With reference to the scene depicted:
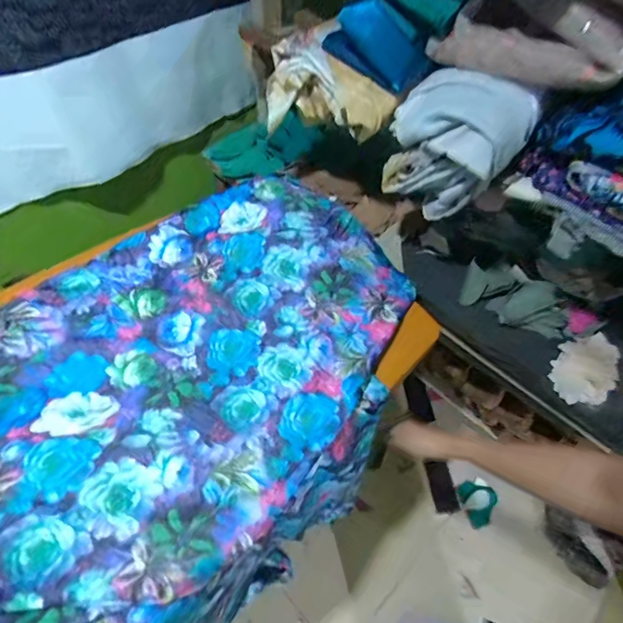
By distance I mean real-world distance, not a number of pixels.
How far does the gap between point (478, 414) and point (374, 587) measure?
53.0 centimetres

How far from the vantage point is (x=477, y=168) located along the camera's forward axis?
0.52 m

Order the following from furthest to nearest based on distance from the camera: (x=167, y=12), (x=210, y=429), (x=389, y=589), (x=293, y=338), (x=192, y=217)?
1. (x=389, y=589)
2. (x=167, y=12)
3. (x=192, y=217)
4. (x=293, y=338)
5. (x=210, y=429)

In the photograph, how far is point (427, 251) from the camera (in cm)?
81.8

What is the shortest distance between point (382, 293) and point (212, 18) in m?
0.71

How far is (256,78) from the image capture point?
3.055 ft

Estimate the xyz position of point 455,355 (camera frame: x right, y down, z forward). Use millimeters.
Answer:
(292, 90, 804)

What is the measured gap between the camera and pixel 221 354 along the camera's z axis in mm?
543

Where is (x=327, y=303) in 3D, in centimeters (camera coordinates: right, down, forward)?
(2.4, -1.2, 59.4)

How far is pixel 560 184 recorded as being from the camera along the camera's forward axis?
53.7 centimetres

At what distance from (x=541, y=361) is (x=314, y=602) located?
31.74 inches

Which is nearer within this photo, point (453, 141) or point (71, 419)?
point (71, 419)

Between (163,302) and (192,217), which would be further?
(192,217)

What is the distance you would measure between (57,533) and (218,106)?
0.95 m

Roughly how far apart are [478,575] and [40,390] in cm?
114.2

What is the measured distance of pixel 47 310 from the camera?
1.800 ft

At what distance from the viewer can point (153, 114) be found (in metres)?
0.95

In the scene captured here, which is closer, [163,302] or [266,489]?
[266,489]

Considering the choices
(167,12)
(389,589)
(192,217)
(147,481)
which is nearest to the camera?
(147,481)

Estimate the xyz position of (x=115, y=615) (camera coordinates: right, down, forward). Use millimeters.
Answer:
(-182, 283, 369)

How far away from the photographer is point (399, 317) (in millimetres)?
594

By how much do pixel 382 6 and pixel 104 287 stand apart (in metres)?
0.57

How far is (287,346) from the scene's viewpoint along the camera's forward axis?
1.808ft
